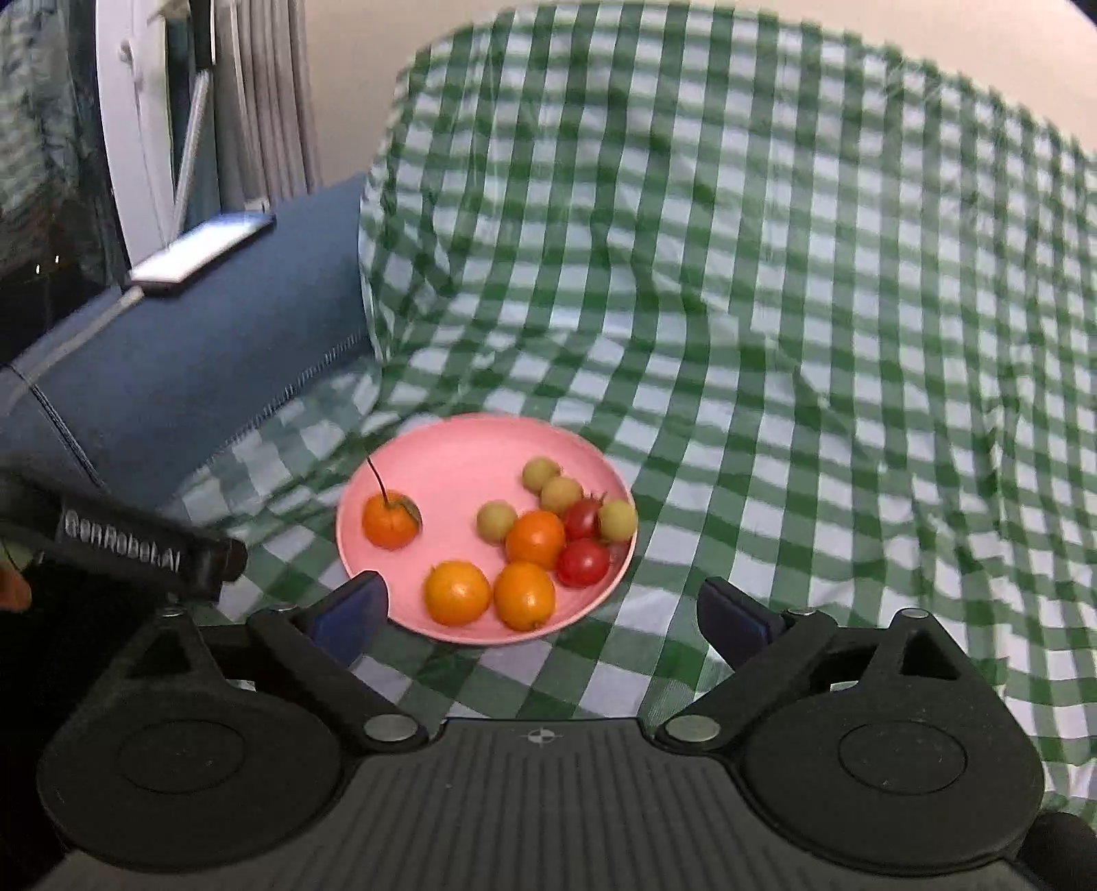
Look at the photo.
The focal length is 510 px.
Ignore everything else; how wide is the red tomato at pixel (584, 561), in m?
About 0.032 m
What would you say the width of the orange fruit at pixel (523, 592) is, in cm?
About 3.4 cm
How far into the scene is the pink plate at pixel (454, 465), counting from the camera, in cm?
About 38.4 cm
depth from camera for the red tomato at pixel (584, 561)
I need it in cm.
About 30.1 cm
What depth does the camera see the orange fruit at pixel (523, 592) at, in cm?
About 27.7 cm
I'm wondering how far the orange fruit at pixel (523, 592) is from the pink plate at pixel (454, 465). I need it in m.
About 0.139 m
